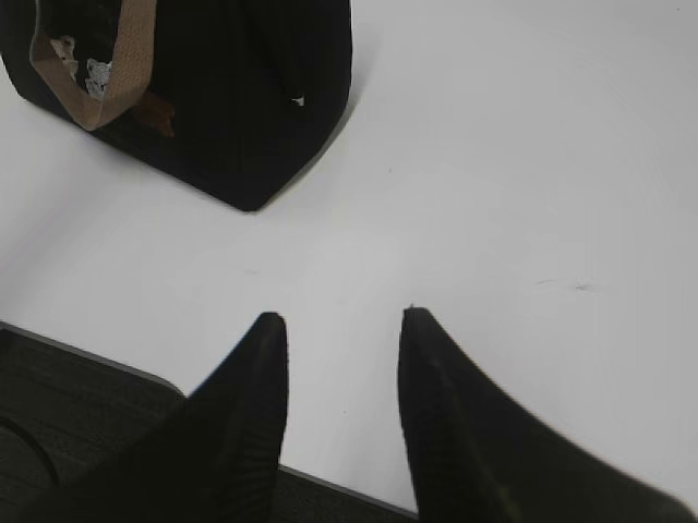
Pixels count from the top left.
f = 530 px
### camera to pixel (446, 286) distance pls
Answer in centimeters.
37.9 cm

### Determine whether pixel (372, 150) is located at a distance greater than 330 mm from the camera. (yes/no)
yes

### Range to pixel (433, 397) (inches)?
3.5 in

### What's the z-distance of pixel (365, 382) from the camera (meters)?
0.339 m

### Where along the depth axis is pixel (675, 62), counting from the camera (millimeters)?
521 mm

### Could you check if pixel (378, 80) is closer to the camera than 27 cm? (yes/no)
no

